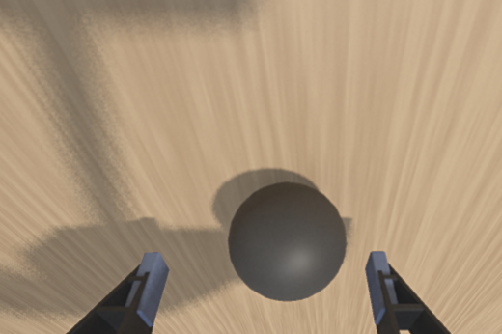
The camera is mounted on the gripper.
Input: Tell me whether the point at <372, 232> sits left of the fingers.
Output: no
Input: Please say whether the point at <203, 48> lies to the right of the robot's hand.
Output: no
Input: I need the distance between the fingertips and the ball at <287, 241>. (in millimetres)
Output: roughly 32 mm
Input: what's the side-to-side gap from the fingers to the point at <116, 102>
(in millimetres)
Output: 43 mm to the left
Input: please estimate depth for the point at <116, 102>
(in millimetres)
Output: roughly 98 mm
